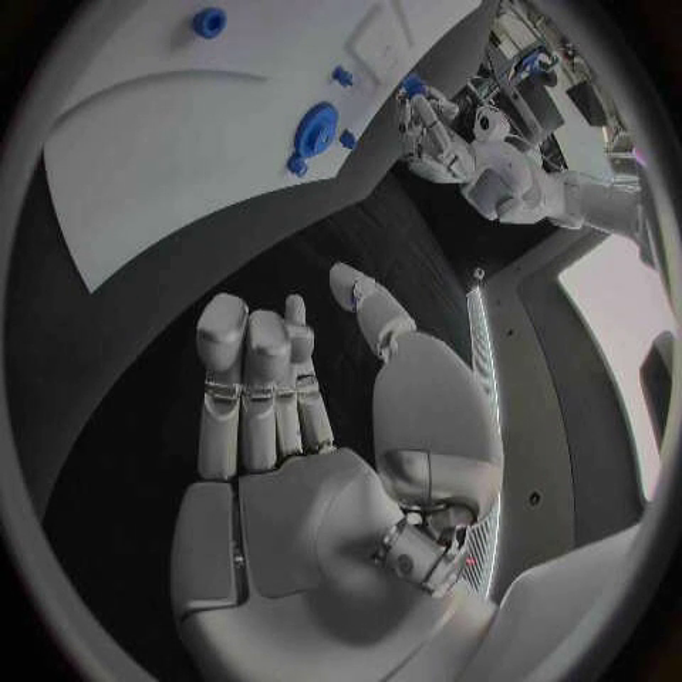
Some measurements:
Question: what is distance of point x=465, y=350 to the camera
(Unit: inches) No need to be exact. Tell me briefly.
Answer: Point x=465, y=350 has a depth from the camera of 78 inches.

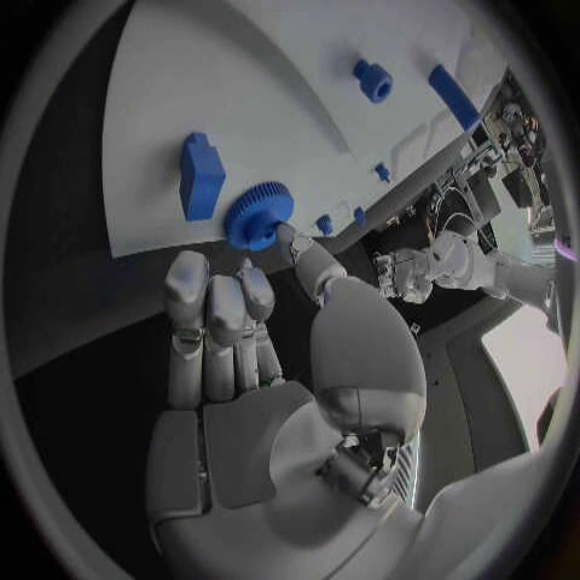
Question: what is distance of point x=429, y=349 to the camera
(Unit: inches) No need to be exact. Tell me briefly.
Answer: Point x=429, y=349 has a depth from the camera of 81 inches.

